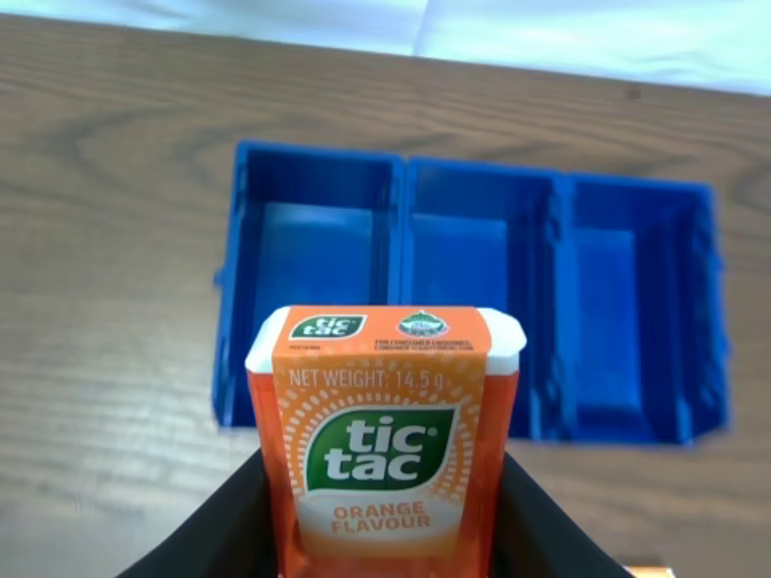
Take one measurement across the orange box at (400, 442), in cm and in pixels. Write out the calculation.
Physical size: about 3.4 cm
Opposite edges: (262, 442), (505, 442)
Size in pixels = 505 - 262 = 243 px
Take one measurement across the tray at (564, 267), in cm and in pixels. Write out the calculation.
Physical size: about 29.0 cm
Opposite edges: (222, 283), (718, 306)
Size in pixels = sqrt((718 - 222)^2 + (306 - 283)^2) = 497 px
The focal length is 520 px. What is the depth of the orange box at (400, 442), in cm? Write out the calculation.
Depth = focal length * physical size / size in pixels = 520 * 3.4 / 243 = 7.3 cm
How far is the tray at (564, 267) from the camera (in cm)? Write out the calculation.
Depth = focal length * physical size / size in pixels = 520 * 29.0 / 497 = 30.3 cm
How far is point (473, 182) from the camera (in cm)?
32.6
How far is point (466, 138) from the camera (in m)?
0.407
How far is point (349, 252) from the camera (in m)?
0.375
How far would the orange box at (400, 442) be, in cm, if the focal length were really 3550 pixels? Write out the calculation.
Depth = focal length * physical size / size in pixels = 3550 * 3.4 / 243 = 49.7 cm
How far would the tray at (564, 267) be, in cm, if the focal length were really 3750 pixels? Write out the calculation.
Depth = focal length * physical size / size in pixels = 3750 * 29.0 / 497 = 218.8 cm
